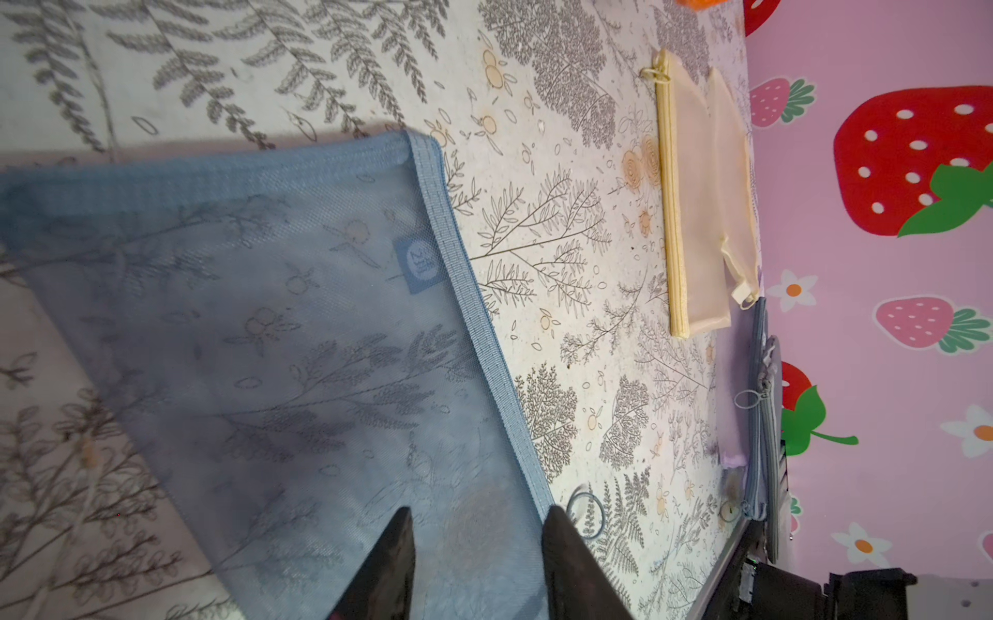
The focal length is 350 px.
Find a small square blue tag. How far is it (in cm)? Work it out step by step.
Pixel: (419, 257)
Opposite edges: (401, 268), (439, 254)
Size in the image = √((439 − 401)² + (268 − 254)²) = 40 px
True size ≈ 1.7 cm
Depth = focal length × true size ÷ size in the image = 350 × 1.7 ÷ 40 = 14.9 cm
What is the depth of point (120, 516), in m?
0.085
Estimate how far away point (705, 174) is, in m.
0.341
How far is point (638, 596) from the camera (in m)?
0.245
